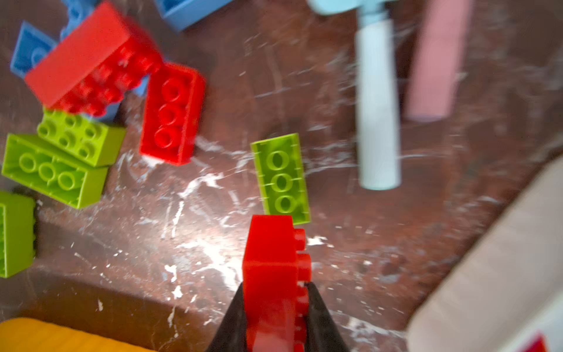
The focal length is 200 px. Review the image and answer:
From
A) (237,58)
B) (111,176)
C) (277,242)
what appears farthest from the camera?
(111,176)

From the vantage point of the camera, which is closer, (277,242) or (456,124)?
(277,242)

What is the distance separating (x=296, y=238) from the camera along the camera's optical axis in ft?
0.281

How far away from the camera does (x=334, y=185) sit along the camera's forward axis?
0.556 ft

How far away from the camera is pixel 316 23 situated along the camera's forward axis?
148 mm

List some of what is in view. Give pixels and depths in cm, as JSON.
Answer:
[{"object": "lime green brick", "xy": [281, 176], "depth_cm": 15.0}]

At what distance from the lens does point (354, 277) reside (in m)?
0.183

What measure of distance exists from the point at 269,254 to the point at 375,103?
0.382ft

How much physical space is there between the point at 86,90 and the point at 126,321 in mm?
209

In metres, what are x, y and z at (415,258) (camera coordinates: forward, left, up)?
(0.178, -0.127, -0.068)

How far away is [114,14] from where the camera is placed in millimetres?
102

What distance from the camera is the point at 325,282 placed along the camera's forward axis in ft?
0.609

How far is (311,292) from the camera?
7.6cm

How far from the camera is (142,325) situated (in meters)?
0.202

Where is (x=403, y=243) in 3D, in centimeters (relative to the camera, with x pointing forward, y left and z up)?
(17.6, -11.5, -5.5)

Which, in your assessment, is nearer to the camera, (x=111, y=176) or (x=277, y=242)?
(x=277, y=242)

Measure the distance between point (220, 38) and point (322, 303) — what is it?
0.175m

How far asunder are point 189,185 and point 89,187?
0.251 ft
